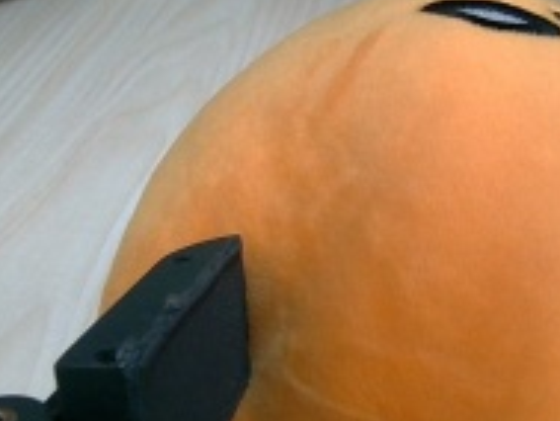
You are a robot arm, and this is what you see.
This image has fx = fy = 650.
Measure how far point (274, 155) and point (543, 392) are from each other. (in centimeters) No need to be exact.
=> Roughly 5 centimeters
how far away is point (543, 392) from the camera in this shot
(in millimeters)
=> Roughly 68 millimeters
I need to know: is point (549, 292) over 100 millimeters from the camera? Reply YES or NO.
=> NO
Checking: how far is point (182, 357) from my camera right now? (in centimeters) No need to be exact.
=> Roughly 7 centimeters
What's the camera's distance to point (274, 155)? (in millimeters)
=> Roughly 93 millimeters
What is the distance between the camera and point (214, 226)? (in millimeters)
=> Roughly 93 millimeters
